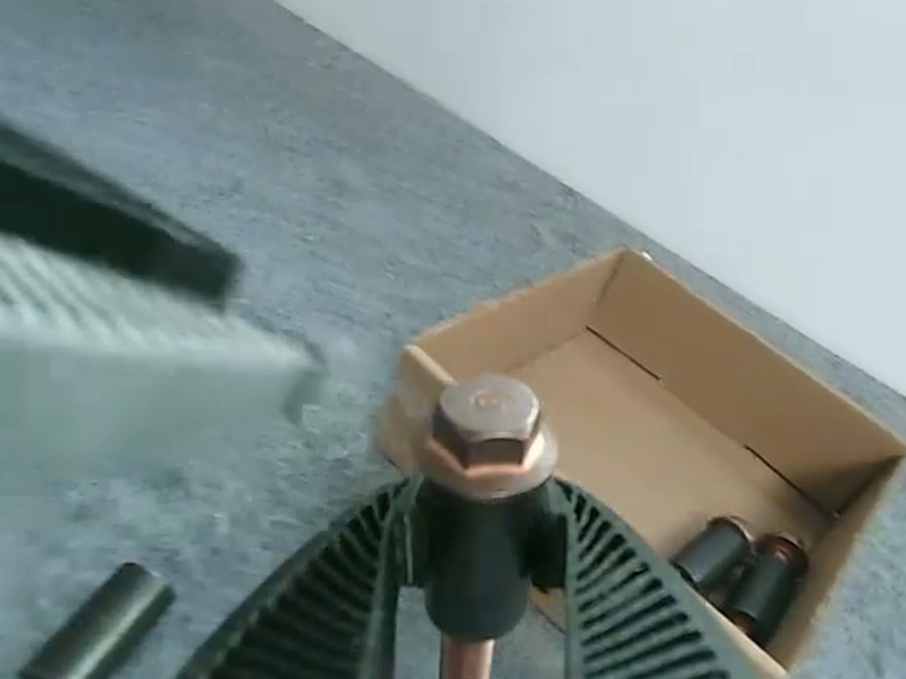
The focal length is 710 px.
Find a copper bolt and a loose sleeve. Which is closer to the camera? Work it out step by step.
Copper bolt: at (487, 432), depth ~ 10.2 cm
Loose sleeve: at (96, 634), depth ~ 17.8 cm
Depths: 10.2 < 17.8
Answer: copper bolt
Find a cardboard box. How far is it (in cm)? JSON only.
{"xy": [796, 386], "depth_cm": 31.3}
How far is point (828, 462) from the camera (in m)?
0.316
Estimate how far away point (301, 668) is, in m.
0.080
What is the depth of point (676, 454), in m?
0.322
